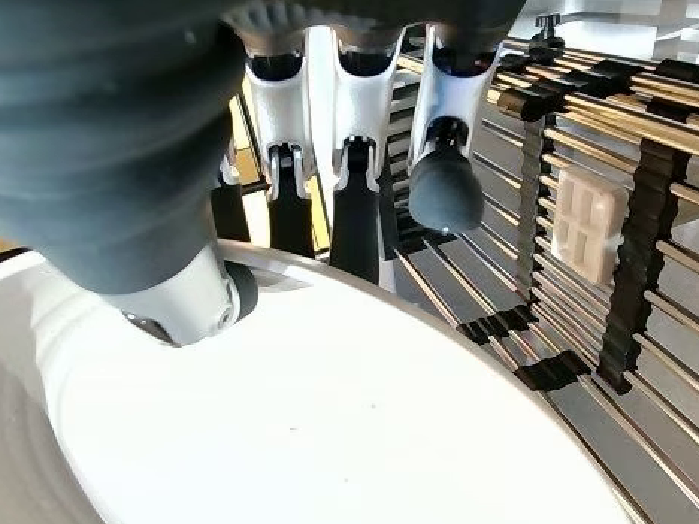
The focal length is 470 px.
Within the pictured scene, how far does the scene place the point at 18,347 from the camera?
0.143m

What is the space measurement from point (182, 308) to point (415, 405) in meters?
0.084

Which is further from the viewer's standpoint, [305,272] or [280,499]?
[280,499]

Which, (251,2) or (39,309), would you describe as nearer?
(251,2)

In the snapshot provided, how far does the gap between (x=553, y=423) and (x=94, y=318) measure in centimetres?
13.7

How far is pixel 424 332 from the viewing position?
117 millimetres

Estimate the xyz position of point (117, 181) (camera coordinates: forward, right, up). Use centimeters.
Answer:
(5.7, -2.9, 1.0)

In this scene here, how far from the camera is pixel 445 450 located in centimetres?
14.8

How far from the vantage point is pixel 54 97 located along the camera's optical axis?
4.7 centimetres

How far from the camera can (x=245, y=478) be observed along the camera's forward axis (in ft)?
0.580

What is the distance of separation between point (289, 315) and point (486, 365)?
5.4cm

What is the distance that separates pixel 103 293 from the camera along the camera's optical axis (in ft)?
0.234

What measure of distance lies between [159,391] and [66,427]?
0.145ft

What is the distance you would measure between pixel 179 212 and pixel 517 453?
0.112m

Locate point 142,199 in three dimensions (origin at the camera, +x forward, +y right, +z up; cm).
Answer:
(6.0, -2.8, 0.8)

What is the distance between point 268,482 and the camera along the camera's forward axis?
175 millimetres

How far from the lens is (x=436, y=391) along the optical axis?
0.134m

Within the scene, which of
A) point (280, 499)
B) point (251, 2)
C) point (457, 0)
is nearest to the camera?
point (251, 2)

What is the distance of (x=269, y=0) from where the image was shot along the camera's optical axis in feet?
0.215

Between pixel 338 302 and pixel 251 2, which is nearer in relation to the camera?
pixel 251 2

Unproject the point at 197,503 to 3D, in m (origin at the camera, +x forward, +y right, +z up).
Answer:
(0.187, -0.063, -0.101)

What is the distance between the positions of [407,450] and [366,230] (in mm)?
73

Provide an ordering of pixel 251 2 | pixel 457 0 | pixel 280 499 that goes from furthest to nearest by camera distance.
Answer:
pixel 280 499
pixel 457 0
pixel 251 2
